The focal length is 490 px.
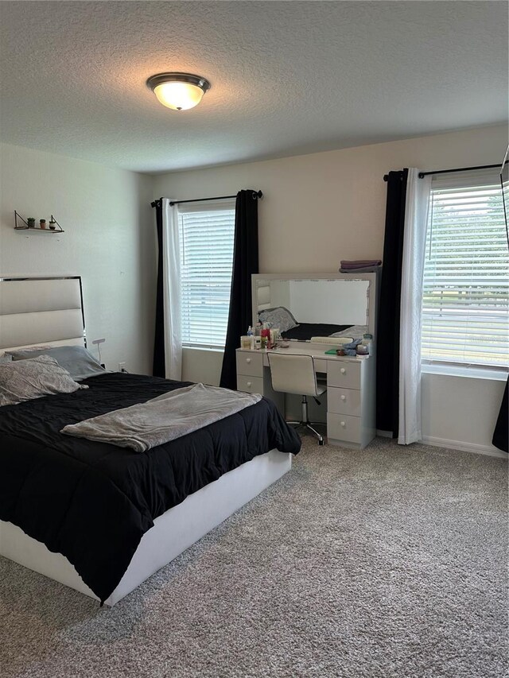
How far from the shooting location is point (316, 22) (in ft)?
7.18

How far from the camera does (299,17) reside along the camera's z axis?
7.03ft

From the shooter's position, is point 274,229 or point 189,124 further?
point 274,229

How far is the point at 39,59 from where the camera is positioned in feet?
8.32

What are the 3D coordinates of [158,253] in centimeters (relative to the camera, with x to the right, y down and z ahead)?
(-111, -99, 563)

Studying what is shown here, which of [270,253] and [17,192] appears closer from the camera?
[17,192]

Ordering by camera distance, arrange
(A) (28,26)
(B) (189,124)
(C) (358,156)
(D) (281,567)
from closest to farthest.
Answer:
(A) (28,26)
(D) (281,567)
(B) (189,124)
(C) (358,156)

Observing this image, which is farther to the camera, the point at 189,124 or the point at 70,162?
the point at 70,162

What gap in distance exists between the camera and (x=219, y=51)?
8.08 ft

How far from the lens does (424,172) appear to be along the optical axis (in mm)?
4078

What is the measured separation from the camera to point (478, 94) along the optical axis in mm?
3113

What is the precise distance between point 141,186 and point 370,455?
150 inches

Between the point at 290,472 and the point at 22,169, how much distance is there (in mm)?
3473

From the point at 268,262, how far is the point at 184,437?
2.70m

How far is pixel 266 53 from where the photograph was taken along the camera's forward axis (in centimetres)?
250

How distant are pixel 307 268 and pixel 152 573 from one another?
316 centimetres

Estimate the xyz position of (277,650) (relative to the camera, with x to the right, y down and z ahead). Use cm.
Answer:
(10, 130, 203)

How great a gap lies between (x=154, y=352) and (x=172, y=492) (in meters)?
3.31

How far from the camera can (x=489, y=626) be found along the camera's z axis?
215 cm

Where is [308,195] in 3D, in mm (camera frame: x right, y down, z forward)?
(529, -1397, 4719)

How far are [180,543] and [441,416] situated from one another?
259 centimetres

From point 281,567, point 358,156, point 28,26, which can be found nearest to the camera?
point 28,26

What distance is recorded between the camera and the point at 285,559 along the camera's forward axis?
8.79 ft
